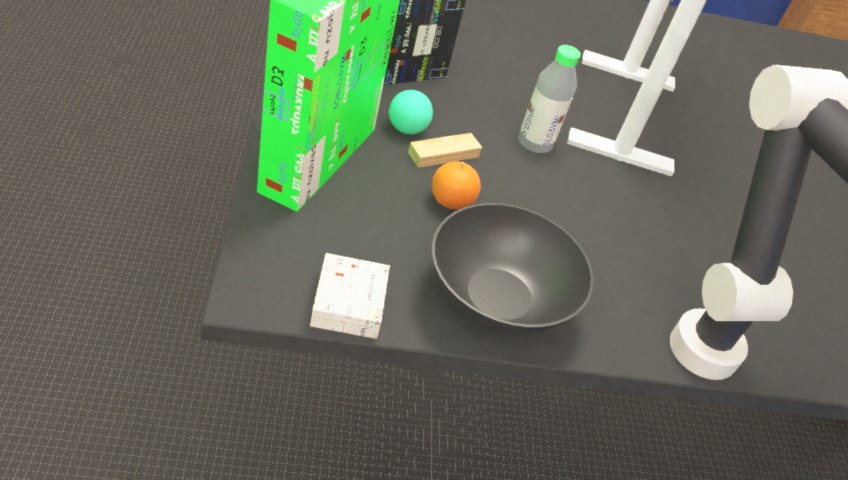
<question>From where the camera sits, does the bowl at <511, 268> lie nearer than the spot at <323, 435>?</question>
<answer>yes</answer>
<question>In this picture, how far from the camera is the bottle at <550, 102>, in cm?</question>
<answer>I'd estimate 109.0 centimeters.</answer>
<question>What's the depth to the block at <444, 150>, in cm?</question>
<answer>Somewhere near 108.2 centimeters.</answer>
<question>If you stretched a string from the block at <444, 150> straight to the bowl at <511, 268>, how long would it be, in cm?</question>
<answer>20.8 centimeters or so.</answer>
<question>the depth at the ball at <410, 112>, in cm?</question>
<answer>It's 107.7 centimeters away.</answer>
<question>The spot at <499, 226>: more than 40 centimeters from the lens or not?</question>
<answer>yes</answer>
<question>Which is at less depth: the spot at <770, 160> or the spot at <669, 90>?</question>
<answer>Going with the spot at <770, 160>.</answer>
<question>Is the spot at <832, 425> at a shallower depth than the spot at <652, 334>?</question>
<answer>no</answer>
